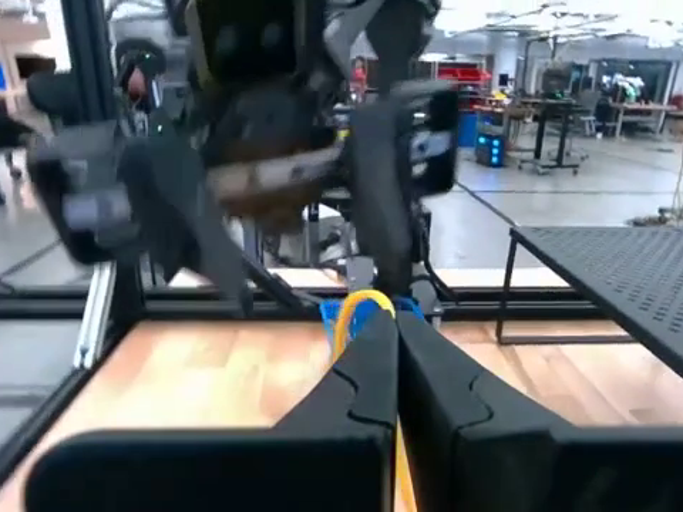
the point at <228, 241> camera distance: 15 centimeters
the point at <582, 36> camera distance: 474 centimeters
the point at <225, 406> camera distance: 47 centimeters
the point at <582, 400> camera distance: 48 centimeters
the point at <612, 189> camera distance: 464 centimeters
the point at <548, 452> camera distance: 4 centimeters
